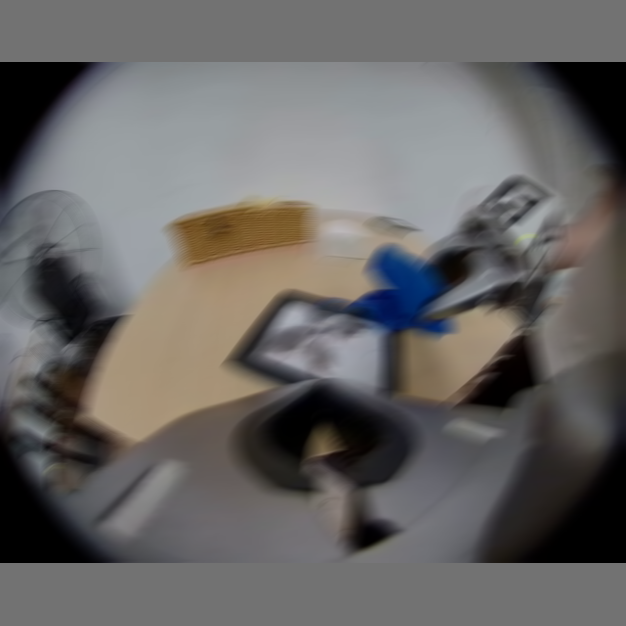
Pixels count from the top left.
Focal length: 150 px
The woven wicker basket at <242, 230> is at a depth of 0.272 meters.
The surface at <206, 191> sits 0.585 meters from the camera.
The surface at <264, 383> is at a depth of 0.123 meters.
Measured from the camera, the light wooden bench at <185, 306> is 0.181 meters away.
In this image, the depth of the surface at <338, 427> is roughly 0.079 meters.
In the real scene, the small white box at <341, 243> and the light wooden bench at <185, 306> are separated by 0.300 meters, point to point.
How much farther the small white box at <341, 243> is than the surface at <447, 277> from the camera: 0.119 meters.
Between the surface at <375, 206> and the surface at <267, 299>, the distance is 1.013 meters.
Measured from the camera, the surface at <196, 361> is 0.127 meters away.
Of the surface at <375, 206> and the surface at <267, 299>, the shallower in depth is the surface at <267, 299>.
